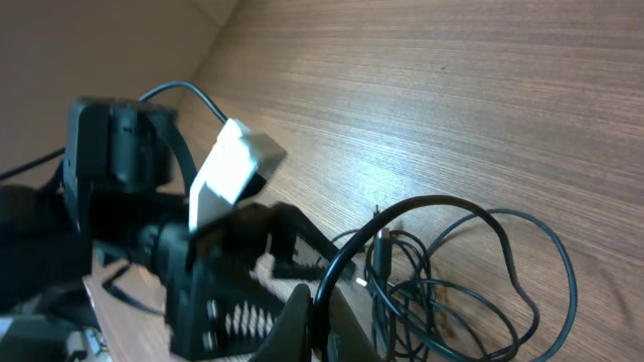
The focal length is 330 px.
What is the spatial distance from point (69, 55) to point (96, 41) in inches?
2.15

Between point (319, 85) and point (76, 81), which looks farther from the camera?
point (76, 81)

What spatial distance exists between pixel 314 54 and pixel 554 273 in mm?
444

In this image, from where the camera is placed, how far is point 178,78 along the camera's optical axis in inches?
30.01

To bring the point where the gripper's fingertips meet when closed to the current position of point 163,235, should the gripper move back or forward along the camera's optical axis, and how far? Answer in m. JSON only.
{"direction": "forward", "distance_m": 0.116}

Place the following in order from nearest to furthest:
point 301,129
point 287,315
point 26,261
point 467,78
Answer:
point 287,315
point 26,261
point 467,78
point 301,129

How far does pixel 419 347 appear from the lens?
0.302m

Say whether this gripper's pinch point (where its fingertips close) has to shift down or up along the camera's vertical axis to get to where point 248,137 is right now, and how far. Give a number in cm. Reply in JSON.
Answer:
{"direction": "up", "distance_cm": 6.1}

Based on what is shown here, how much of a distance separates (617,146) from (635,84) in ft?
0.191

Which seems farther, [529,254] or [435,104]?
[435,104]

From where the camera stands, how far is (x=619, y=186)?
0.861 ft

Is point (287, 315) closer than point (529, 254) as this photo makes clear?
Yes

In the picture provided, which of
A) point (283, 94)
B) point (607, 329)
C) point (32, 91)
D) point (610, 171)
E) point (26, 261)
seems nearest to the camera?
point (26, 261)

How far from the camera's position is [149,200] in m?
0.241

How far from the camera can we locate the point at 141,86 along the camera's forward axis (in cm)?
71.6

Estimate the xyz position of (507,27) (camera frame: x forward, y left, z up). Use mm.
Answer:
(363, -212, 171)

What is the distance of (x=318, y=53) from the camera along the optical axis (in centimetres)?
53.7

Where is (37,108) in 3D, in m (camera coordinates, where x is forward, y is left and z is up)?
(0.615, 0.535, 0.137)

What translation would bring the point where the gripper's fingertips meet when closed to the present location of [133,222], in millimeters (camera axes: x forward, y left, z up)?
(134, 131, 5)

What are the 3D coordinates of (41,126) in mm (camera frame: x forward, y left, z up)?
(629, 540, 105)

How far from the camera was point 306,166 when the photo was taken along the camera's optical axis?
0.466m

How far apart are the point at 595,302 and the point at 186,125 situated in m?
0.714

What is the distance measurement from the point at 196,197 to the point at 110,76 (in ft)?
2.056

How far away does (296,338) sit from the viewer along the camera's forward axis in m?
0.063

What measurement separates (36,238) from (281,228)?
158 millimetres

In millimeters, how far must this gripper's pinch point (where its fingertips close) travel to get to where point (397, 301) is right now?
263

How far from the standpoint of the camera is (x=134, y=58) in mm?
689
